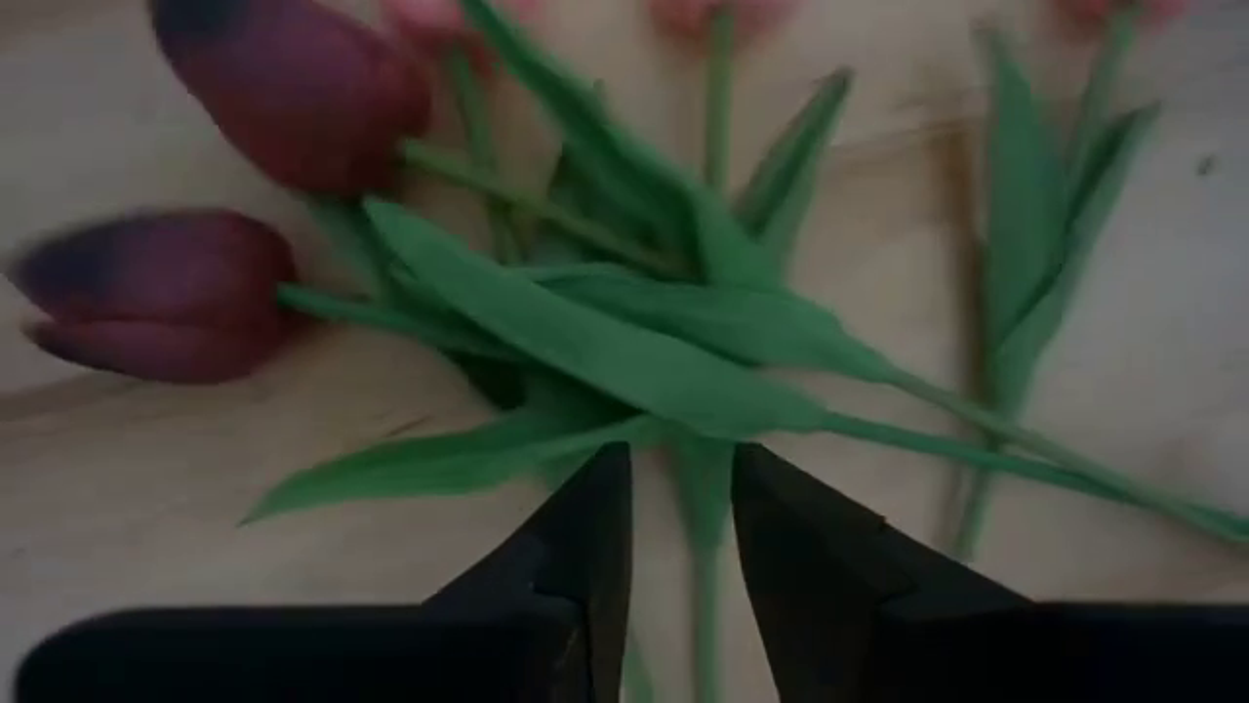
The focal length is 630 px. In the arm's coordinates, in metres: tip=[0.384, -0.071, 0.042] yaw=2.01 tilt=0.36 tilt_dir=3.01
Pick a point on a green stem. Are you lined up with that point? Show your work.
Green stem: pixel (697, 512)
Where the gripper would land: (646, 437)
Offset right in the picture ≈ 0.014 m
Offset up in the picture ≈ -0.019 m
Picture right, in the arm's axes = (cos(yaw), sin(yaw)) = (cos(2.01), sin(2.01)) = (-0.425, 0.905)
Picture up, in the arm's axes = (-sin(yaw), cos(yaw)) = (-0.905, -0.425)
Move = offset right × picture right + offset up × picture up = 0.014 × (-0.425, 0.905) + (-0.019) × (-0.905, -0.425) = (0.011, 0.021) m
New position = tip + move = (0.384, -0.071) + (0.011, 0.021) = (0.395, -0.050) m
Length of the move = √(0.011² + 0.021²) = 0.024 m
Lined up (within 0.02 m)? 0.024 ≥ 0.02, so no
